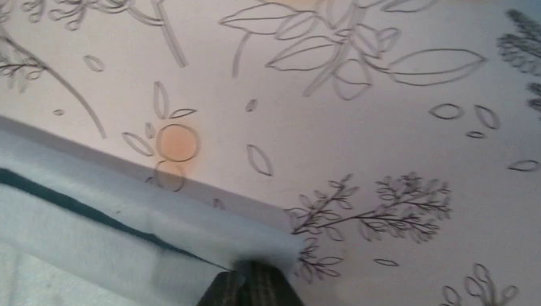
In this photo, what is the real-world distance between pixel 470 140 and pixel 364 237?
0.034 metres

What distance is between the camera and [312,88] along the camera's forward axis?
0.089 m

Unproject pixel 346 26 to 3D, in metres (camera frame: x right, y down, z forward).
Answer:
(0.018, -0.031, 0.087)

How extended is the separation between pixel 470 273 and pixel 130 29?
0.112m

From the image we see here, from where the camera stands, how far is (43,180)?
100mm

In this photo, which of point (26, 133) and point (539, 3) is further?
point (26, 133)

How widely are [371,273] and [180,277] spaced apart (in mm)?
53

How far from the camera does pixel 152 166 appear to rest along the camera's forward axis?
0.098 meters

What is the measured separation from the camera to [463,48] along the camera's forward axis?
0.273 ft

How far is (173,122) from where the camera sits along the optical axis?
0.316 feet

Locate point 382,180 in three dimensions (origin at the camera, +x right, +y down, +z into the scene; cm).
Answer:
(2.8, 0.7, 8.8)

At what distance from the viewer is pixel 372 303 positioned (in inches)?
3.59

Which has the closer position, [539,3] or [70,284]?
[539,3]

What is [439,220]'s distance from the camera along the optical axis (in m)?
0.087

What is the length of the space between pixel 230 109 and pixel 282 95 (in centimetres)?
1.5

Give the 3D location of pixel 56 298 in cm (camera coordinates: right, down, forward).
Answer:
(-7.2, 4.9, 10.7)

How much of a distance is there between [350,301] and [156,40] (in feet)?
0.295

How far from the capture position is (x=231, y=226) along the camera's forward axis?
93 millimetres

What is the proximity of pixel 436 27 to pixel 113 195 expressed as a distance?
95mm

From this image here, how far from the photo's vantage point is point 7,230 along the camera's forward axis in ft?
0.346
